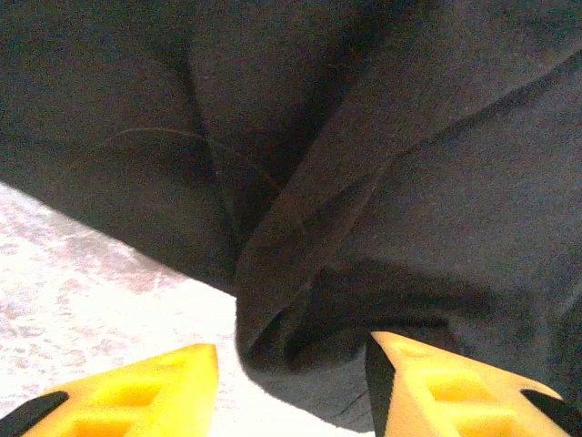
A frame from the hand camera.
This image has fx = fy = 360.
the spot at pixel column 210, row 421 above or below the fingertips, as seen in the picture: below
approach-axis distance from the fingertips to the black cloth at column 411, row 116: 3.0 cm
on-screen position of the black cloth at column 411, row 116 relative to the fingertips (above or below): above
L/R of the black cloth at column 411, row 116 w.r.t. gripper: right
